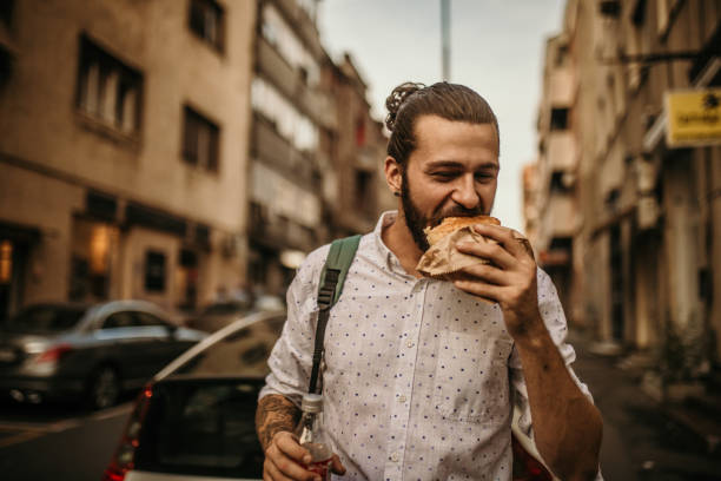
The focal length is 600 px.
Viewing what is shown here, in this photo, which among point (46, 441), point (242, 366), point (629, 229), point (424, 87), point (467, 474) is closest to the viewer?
point (467, 474)

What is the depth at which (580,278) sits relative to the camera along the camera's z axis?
31797 mm

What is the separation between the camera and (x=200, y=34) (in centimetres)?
2114

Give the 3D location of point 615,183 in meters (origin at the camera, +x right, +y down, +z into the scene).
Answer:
(7.80, -1.75, 18.44)

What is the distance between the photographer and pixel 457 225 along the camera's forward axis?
1.70m

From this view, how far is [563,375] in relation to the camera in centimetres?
153

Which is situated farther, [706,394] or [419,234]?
[706,394]

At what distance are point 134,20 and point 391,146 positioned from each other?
1726cm

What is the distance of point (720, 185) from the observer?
28.6ft

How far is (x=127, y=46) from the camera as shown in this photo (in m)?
16.7

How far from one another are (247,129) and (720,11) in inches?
737

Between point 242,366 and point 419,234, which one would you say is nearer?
point 419,234

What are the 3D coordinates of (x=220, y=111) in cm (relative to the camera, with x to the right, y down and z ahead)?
(-510, -472, 2205)

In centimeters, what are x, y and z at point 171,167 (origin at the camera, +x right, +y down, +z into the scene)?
(-583, -223, 1858)

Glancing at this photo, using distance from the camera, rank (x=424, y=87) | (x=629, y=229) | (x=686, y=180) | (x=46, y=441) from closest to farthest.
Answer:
(x=424, y=87), (x=46, y=441), (x=686, y=180), (x=629, y=229)

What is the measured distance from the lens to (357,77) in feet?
147

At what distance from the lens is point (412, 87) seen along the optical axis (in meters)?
2.14

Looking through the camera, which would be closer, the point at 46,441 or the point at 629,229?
the point at 46,441

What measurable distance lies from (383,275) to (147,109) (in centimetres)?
1724

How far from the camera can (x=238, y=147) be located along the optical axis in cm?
2358

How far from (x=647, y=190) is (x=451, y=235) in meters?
13.0

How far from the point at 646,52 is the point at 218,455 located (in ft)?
48.8

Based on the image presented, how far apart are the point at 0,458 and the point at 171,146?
45.0 feet
